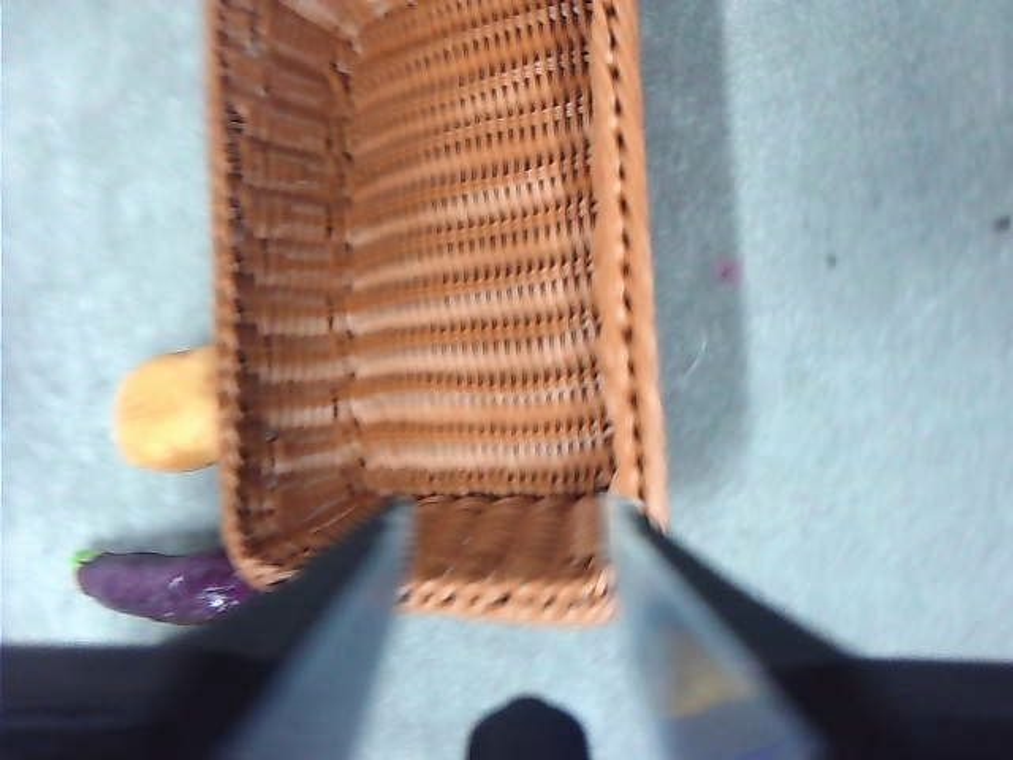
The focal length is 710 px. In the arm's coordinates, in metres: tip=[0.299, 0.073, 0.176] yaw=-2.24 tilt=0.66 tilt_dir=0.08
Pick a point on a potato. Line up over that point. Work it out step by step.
Potato: pixel (166, 412)
Where the gripper would land: (518, 515)
Error right in the image ≈ -0.241 m
Error up in the image ≈ 0.027 m
Image right, in the arm's axes = (cos(yaw), sin(yaw)) = (cos(-2.24), sin(-2.24)) = (-0.620, -0.784)
Image up, in the arm's axes = (-sin(yaw), cos(yaw)) = (0.784, -0.620)
Move = error right * image right + error up * image up = -0.241 * (-0.620, -0.784) + 0.027 * (0.784, -0.620) = (0.171, 0.172) m
Goal = tip + move = (0.299, 0.073) + (0.171, 0.172) = (0.470, 0.245) m
Length of the move = sqrt(0.171^2 + 0.172^2) = 0.243 m
Lined up before the move (within 0.02 m)? 0.243 >= 0.02, so no
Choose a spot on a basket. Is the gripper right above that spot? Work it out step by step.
Basket: pixel (477, 285)
Where the gripper would land: (518, 515)
Error right in the image ≈ -0.086 m
Error up in the image ≈ 0.078 m
Image right, in the arm's axes = (cos(yaw), sin(yaw)) = (cos(-2.24), sin(-2.24)) = (-0.620, -0.784)
Image up, in the arm's axes = (-sin(yaw), cos(yaw)) = (0.784, -0.620)
Move = error right * image right + error up * image up = -0.086 * (-0.620, -0.784) + 0.078 * (0.784, -0.620) = (0.114, 0.019) m
Goal = tip + move = (0.299, 0.073) + (0.114, 0.019) = (0.413, 0.092) m
Length of the move = sqrt(0.114^2 + 0.019^2) = 0.116 m
Lined up (within 0.02 m)? 0.116 >= 0.02, so no
